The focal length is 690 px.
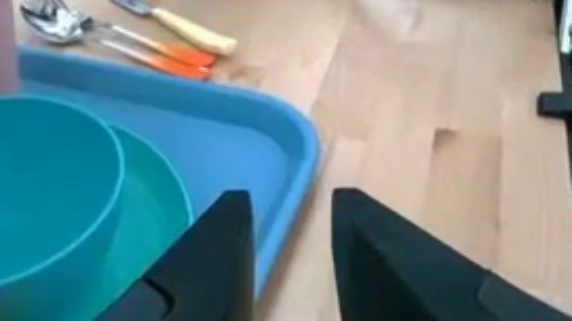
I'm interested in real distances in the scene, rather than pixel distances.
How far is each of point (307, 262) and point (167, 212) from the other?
0.290 feet

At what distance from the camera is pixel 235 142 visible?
50.4cm

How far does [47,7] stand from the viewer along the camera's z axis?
2.081 feet

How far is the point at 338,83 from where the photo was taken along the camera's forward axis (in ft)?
1.876

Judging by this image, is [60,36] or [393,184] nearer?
[393,184]

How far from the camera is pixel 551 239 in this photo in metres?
0.439

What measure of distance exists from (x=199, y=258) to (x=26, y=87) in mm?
523

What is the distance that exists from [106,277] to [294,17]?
1.179 ft

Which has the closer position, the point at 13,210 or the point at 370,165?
the point at 13,210

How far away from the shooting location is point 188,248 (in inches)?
3.30

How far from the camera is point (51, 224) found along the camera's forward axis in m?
0.401

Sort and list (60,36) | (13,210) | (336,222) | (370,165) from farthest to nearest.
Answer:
(60,36)
(370,165)
(13,210)
(336,222)

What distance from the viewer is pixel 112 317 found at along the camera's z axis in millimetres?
67

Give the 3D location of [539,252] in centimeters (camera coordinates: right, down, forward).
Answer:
(15.0, 5.3, 43.1)

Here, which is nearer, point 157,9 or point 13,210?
point 13,210

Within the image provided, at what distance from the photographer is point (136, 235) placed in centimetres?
41.1

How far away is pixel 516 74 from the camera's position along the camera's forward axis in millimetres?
587

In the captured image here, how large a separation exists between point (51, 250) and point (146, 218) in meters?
0.059

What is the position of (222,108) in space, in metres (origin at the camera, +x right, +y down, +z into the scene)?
(-0.049, -0.040, 0.523)

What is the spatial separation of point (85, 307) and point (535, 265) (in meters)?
0.259

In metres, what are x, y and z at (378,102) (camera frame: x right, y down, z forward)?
(0.072, -0.047, 0.551)

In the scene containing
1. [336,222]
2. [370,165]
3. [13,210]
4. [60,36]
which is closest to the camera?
[336,222]

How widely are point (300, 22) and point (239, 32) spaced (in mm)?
61
